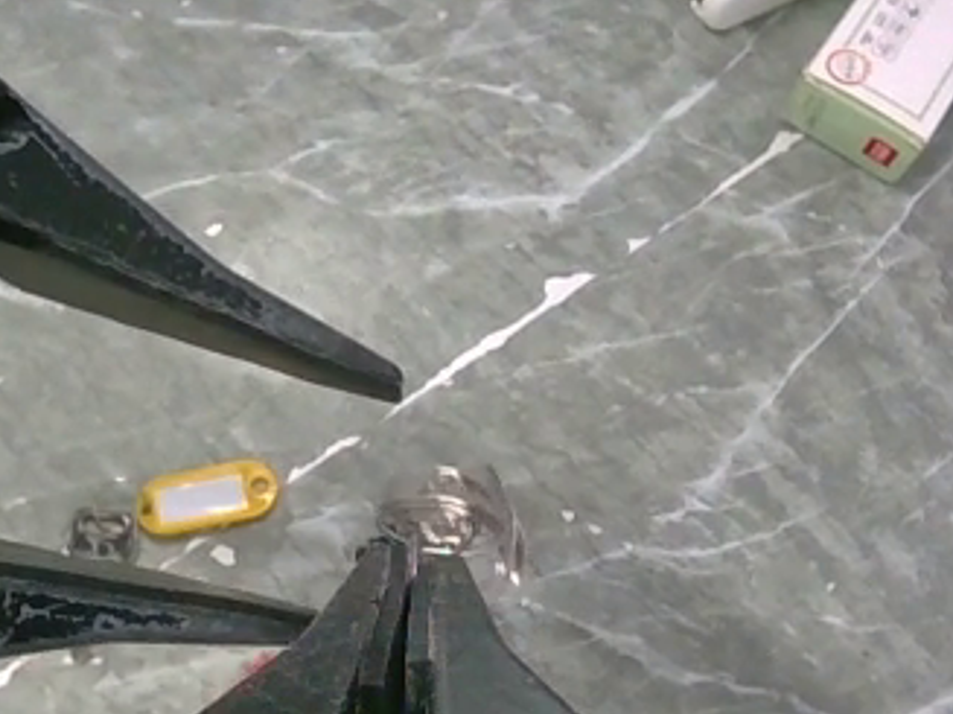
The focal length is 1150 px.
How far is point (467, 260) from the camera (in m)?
0.45
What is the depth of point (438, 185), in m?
0.46
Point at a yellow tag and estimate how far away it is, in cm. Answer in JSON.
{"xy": [222, 496], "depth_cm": 40.0}
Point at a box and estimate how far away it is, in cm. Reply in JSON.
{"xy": [896, 59], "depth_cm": 45.5}
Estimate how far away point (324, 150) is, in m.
0.46
